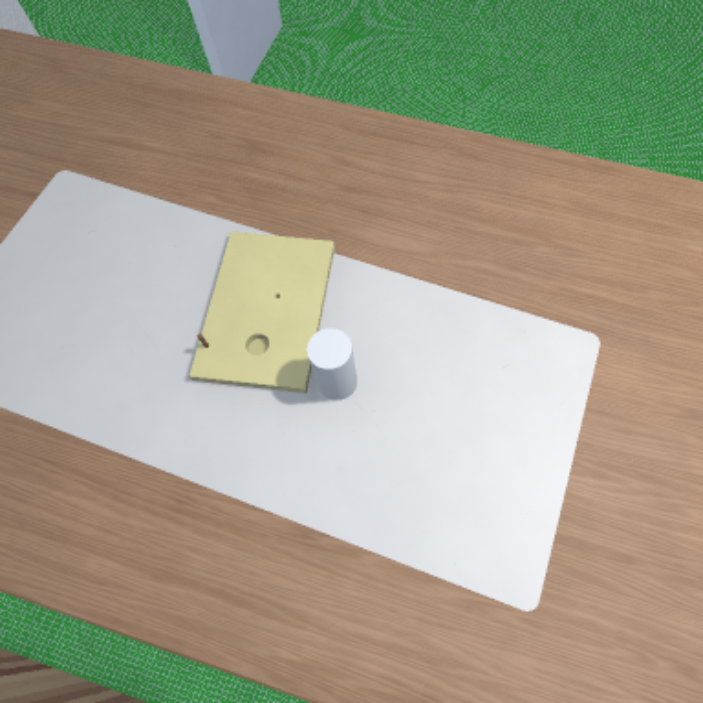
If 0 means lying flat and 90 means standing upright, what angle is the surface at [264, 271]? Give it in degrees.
0

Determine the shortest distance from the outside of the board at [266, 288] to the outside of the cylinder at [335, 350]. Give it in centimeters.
0.7

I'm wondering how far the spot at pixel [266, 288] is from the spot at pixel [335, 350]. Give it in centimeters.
12.8

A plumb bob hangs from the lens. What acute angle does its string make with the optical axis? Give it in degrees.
25

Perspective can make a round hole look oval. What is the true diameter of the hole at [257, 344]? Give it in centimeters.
2.1

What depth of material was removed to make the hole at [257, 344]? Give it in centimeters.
0.9

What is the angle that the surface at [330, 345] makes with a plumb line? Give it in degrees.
90

